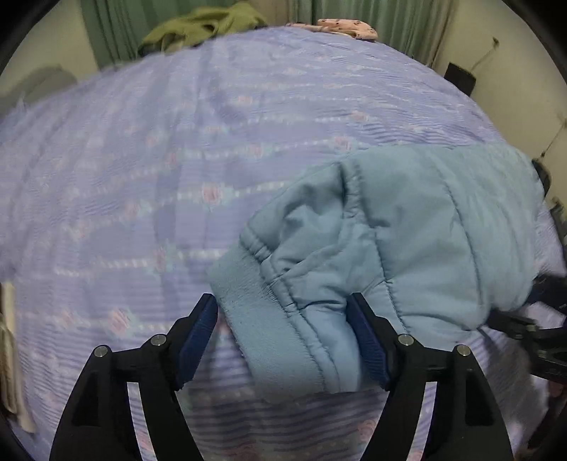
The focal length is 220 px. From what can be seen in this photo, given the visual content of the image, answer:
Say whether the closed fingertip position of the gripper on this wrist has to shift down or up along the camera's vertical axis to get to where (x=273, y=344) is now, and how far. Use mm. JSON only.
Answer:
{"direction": "down", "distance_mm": 22}

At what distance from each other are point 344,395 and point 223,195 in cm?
17.2

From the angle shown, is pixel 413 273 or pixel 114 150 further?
pixel 114 150

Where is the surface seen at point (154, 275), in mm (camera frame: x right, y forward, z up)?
(-95, 143, -27)

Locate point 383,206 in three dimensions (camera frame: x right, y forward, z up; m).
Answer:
(0.072, 0.140, 0.024)

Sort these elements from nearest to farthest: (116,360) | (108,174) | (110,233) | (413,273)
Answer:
(116,360) < (413,273) < (110,233) < (108,174)

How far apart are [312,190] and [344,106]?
18.6cm

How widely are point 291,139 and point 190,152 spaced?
0.10m

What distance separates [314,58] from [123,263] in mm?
481

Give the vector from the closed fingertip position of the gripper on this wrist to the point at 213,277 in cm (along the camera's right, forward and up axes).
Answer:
(-4.3, 0.5, 1.1)

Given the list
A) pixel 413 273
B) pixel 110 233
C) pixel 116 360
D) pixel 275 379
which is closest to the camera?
pixel 116 360

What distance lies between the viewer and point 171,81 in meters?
0.29

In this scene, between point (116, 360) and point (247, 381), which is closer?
point (116, 360)

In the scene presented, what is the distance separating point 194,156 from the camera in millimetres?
193

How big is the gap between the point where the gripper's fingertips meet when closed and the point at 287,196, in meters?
0.06

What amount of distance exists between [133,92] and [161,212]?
369 mm

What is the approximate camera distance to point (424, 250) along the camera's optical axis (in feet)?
0.43

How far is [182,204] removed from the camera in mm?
168

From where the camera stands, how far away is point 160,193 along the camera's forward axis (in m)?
0.17

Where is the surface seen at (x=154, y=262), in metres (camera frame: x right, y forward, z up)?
(-0.097, 0.147, -0.018)

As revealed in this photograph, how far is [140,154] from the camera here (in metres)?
0.20

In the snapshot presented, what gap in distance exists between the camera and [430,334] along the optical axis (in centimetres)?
11.1

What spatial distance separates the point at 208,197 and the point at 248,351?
121 mm

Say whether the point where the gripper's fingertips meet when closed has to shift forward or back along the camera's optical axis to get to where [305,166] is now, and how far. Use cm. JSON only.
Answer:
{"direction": "forward", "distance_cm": 5.4}

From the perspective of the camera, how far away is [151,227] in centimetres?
16.1

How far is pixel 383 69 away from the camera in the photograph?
349 millimetres

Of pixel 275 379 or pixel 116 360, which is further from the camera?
pixel 275 379
